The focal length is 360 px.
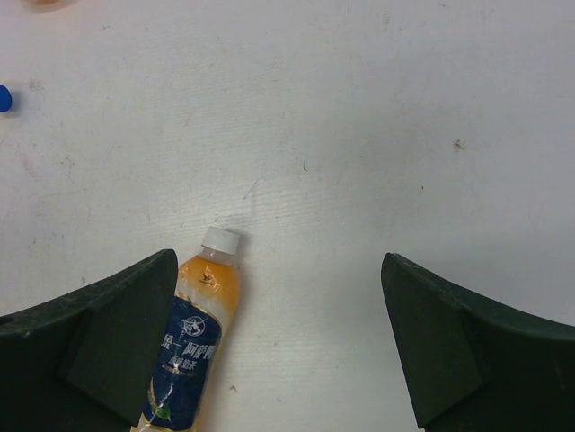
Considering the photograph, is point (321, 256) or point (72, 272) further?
point (72, 272)

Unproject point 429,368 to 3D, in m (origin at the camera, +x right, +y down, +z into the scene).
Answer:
(0.041, 0.044, 0.100)

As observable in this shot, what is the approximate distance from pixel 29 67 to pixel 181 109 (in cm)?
18.7

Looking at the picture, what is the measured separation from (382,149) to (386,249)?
0.309 ft

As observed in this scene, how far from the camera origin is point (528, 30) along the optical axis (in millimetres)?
325

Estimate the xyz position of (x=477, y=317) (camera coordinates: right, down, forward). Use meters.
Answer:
(0.043, 0.023, 0.079)

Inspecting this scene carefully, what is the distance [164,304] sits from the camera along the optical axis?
0.436 ft

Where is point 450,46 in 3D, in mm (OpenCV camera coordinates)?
(157, -160, 333)

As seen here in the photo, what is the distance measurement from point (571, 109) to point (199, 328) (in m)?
0.381

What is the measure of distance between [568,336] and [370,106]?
30.4 centimetres

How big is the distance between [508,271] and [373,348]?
139mm

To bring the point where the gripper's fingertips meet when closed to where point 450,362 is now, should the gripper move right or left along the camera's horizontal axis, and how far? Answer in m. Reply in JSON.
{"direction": "right", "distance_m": 0.044}

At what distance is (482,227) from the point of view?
319 millimetres

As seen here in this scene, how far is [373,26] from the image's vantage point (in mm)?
344

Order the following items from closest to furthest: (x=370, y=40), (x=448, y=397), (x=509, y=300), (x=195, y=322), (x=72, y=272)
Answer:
(x=448, y=397)
(x=195, y=322)
(x=509, y=300)
(x=370, y=40)
(x=72, y=272)

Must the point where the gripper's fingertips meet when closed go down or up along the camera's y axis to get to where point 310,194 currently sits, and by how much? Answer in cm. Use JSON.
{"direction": "up", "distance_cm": 3.8}

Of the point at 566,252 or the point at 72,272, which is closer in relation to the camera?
the point at 566,252

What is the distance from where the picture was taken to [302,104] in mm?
347

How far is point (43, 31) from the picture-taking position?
38.9cm

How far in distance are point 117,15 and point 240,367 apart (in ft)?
1.280

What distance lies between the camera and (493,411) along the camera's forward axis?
73 mm

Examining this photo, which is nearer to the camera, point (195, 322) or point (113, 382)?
point (113, 382)

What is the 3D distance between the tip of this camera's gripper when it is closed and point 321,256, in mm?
191

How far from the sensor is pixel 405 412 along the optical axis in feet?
1.042

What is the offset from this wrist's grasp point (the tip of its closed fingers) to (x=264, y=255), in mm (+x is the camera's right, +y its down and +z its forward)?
(-17, 20, 193)

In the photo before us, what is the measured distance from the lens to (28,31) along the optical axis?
0.392 metres

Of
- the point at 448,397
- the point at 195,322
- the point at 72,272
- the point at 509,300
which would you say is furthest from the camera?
the point at 72,272
